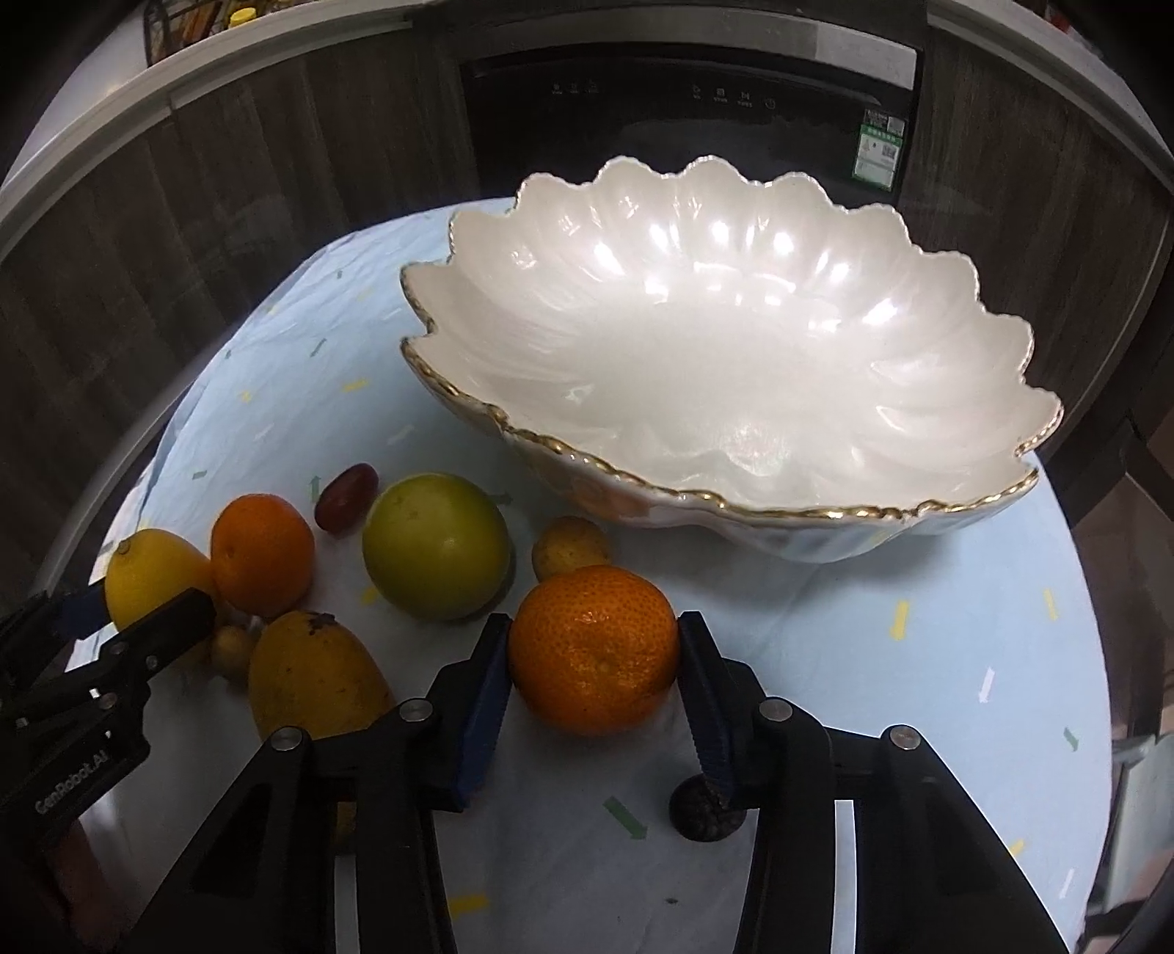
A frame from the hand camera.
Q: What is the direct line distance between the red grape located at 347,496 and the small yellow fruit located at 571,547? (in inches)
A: 3.8 in
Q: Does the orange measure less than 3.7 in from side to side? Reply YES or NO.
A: YES
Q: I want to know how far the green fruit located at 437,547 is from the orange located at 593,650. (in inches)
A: 2.1 in
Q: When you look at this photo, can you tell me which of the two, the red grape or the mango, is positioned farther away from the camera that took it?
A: the red grape
